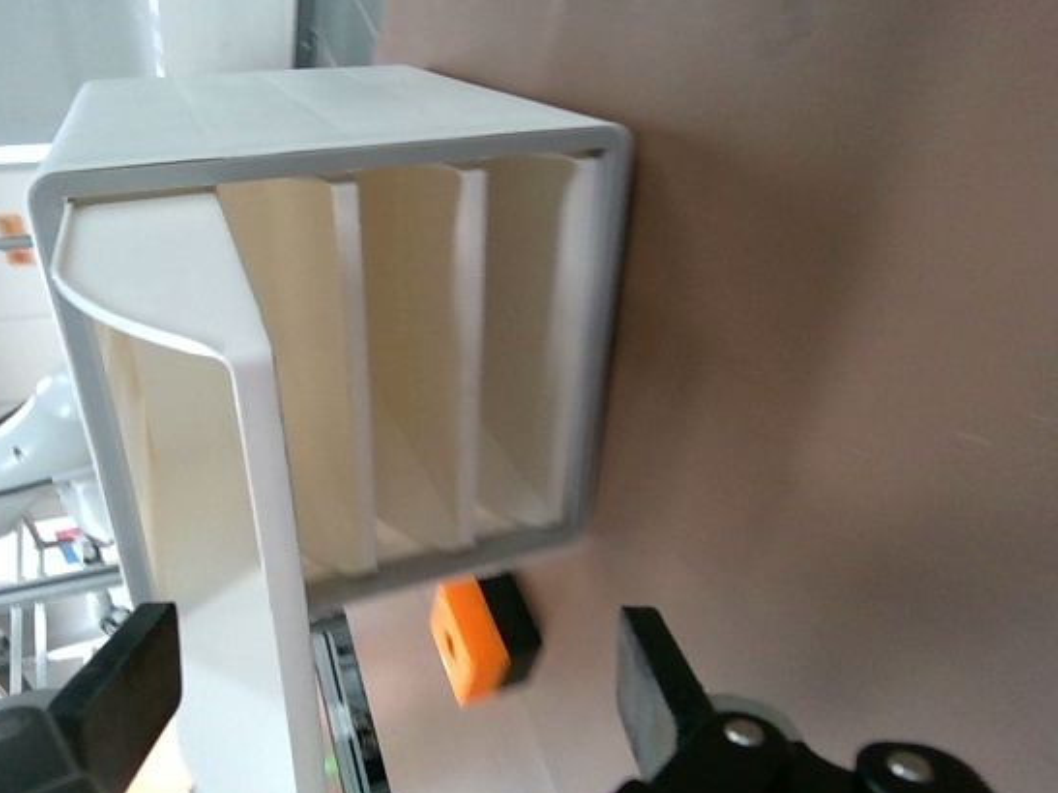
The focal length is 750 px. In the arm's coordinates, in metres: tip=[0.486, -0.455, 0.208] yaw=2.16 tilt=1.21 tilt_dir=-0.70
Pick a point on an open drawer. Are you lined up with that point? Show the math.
Open drawer: pixel (256, 470)
Going straight down, the gripper lands at: (1026, 464)
Gap right in the image ≈ -0.083 m
Gap up in the image ≈ 0.006 m
Image right, in the arm's axes = (cos(yaw), sin(yaw)) = (cos(2.16), sin(2.16)) = (-0.556, 0.831)
Image up, in the arm's axes = (-sin(yaw), cos(yaw)) = (-0.831, -0.556)
Move = gap right × image right + gap up × image up = -0.083 × (-0.556, 0.831) + 0.006 × (-0.831, -0.556) = (0.041, -0.072) m
Target = tip + move = (0.486, -0.455) + (0.041, -0.072) = (0.527, -0.527) m
Length of the move = √(0.041² + (-0.072)²) = 0.083 m
Lined up (within 0.02 m)? 0.083 ≥ 0.02, so no
